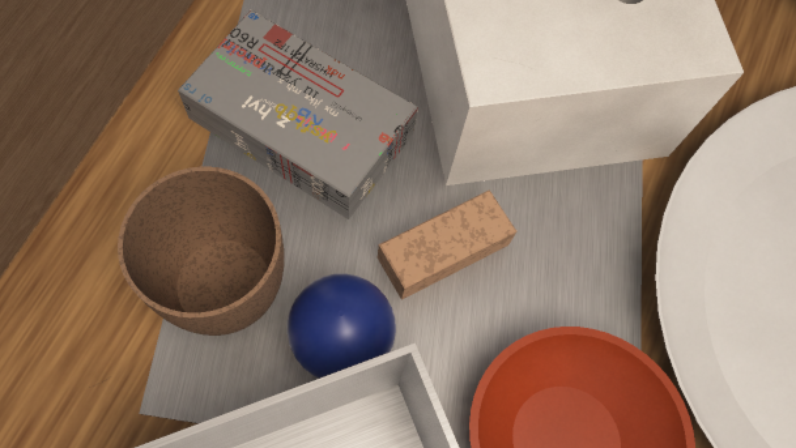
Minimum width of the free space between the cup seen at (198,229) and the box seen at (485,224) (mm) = 41
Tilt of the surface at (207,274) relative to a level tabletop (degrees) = 0
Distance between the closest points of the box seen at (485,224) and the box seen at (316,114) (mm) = 22
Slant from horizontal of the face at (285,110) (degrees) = 0
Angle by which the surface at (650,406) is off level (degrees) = 48
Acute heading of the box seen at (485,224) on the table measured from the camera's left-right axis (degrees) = 29
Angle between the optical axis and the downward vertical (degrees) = 24
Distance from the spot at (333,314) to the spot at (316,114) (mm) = 97
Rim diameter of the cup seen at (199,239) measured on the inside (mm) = 55
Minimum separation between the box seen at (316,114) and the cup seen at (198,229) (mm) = 28
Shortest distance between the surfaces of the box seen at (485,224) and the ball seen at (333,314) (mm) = 10
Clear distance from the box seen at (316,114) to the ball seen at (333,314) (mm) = 34
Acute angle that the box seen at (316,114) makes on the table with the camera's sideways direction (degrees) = 33
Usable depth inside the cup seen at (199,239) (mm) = 52
